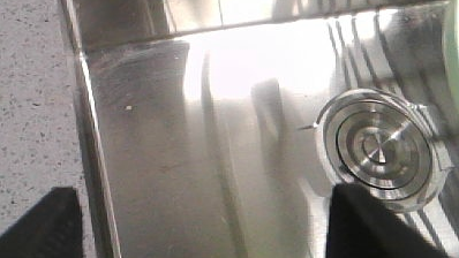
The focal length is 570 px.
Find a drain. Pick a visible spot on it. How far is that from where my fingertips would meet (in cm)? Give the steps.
Where the fingertips would meet: pixel (206, 220), depth ≈ 12.0 cm
Drain: pixel (377, 138), depth ≈ 59.1 cm
Forward = object depth − fingertip depth = 59.1 − 12.0 = 47.1 cm
Right of the fingertips ≈ 17.9 cm
Down from the fingertips ≈ 3.2 cm
Straight-line distance = √(forward² + right² + down²) = √(47.1² + 17.9² + 3.2²) = 50.5 cm
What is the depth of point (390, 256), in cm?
8.7
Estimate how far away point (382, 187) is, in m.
0.566
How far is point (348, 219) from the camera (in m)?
0.104
